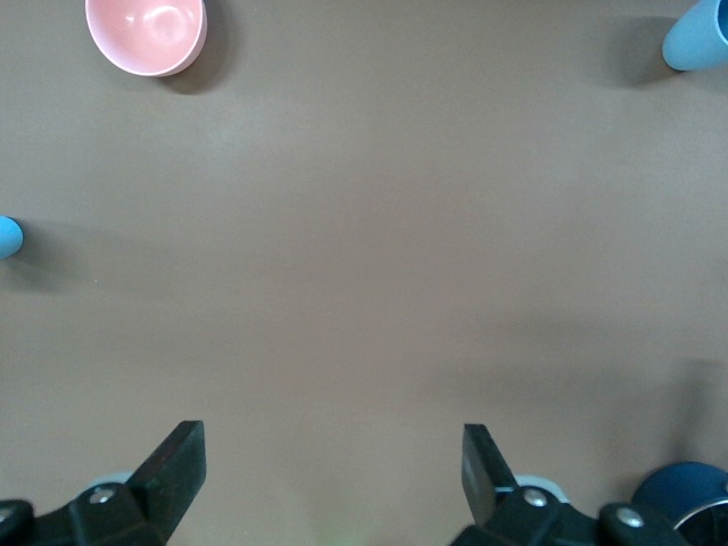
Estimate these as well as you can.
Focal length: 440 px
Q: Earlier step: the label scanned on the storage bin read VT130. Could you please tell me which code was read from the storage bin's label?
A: VT130
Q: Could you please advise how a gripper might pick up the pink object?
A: Please grip it gently by the rim and keep it level while lifting.
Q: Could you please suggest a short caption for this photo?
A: Gripper above a nearly empty tabletop
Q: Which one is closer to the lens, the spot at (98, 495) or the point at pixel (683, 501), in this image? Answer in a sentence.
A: The spot at (98, 495) is in front.
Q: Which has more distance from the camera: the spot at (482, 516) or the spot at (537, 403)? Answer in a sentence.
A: The spot at (537, 403) is deeper.
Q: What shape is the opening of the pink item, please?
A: Its opening is round.
